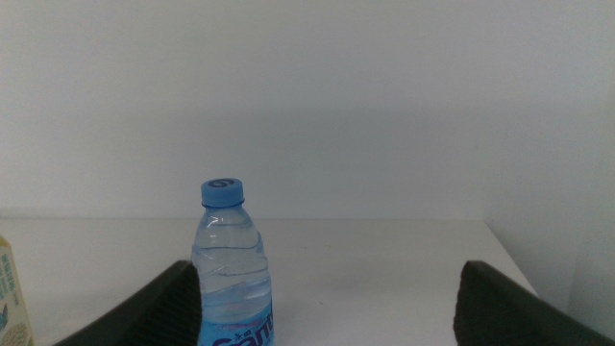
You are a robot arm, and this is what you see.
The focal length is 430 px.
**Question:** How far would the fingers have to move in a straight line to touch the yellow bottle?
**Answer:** 13.5 inches.

